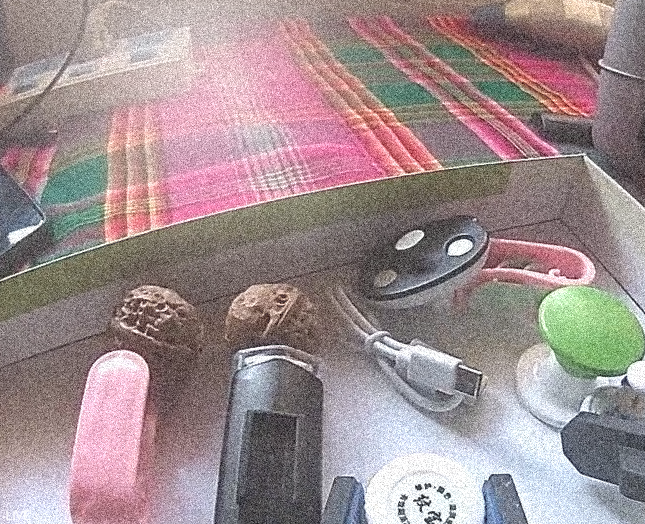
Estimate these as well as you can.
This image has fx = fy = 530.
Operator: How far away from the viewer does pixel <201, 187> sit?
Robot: around 239 millimeters
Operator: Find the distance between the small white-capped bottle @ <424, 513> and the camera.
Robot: around 102 millimeters
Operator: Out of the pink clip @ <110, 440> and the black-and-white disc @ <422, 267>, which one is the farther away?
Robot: the black-and-white disc
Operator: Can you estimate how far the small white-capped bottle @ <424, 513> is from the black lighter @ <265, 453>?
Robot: around 39 millimeters
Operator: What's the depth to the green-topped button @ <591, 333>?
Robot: around 132 millimeters
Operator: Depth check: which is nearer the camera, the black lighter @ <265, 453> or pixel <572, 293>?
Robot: the black lighter @ <265, 453>
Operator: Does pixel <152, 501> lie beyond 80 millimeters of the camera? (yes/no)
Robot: yes
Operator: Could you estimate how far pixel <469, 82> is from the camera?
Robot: around 348 millimeters
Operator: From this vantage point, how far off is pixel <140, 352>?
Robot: around 141 millimeters
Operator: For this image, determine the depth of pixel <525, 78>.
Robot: around 365 millimeters
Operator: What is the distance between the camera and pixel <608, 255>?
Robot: around 194 millimeters
